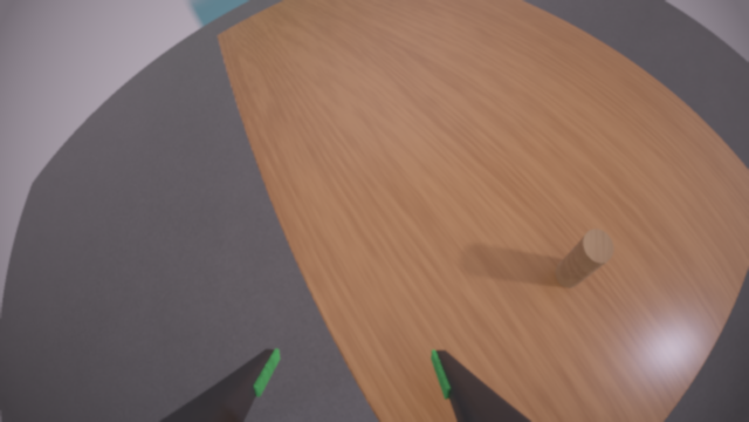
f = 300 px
What left/right and up/down correction puts the cylinder dead ahead of the jaws? Report lengths in inches. Digits only. Use signs: + is right and up. -> [+6, +2]
Is the point at x=565, y=179 positioned less than 20 inches from the arm's fingertips? Reply YES or NO. -> YES
Does the point at x=426, y=87 lie left or right of the jaws? -> right
